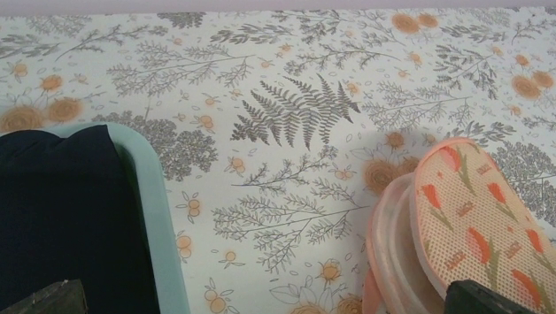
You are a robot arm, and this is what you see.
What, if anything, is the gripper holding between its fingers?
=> Nothing
Could you estimate how far the spot at column 490, row 226 is from the camera? A rough figure will do. Don't use digits.
=> thirteen inches
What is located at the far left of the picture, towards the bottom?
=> Black fabric in a pale green container
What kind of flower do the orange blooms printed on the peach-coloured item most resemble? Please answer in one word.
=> Tulips
